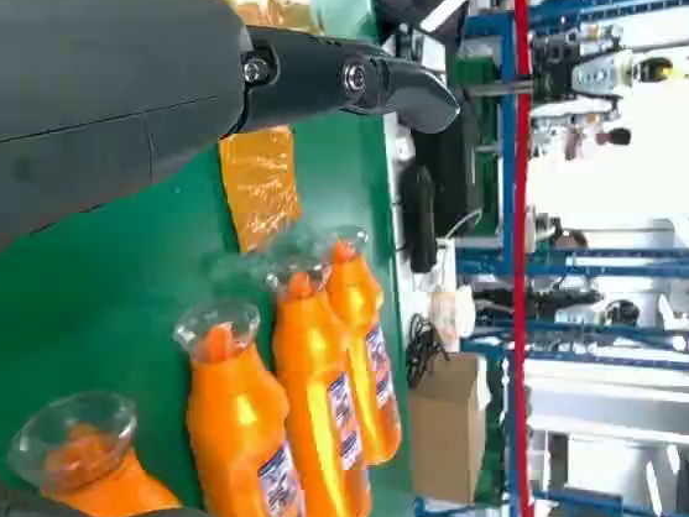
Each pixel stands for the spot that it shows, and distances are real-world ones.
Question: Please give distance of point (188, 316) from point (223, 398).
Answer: 6.9 cm

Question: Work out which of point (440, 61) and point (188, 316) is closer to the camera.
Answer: Point (188, 316)

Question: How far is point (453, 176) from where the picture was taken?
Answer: 102.4 cm

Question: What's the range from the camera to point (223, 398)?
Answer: 38.5 cm

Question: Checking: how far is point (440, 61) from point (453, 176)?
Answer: 32.5 cm

